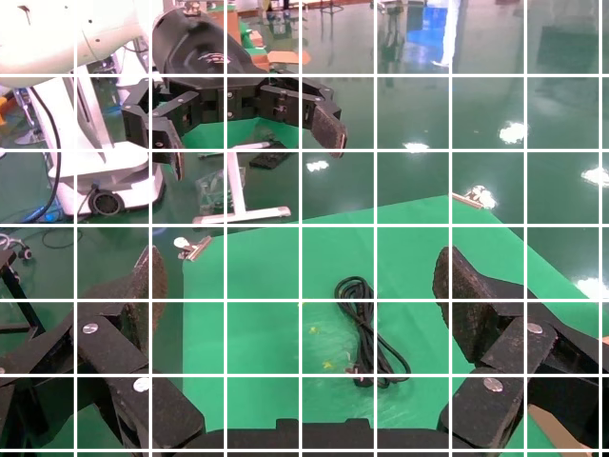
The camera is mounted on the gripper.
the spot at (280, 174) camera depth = 2.34 metres
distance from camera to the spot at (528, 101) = 2.71 metres
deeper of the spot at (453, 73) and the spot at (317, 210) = the spot at (453, 73)
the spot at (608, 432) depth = 0.09 metres
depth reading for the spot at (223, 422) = 0.48 metres
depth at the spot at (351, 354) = 0.57 metres
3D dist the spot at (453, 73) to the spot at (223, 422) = 3.23 metres
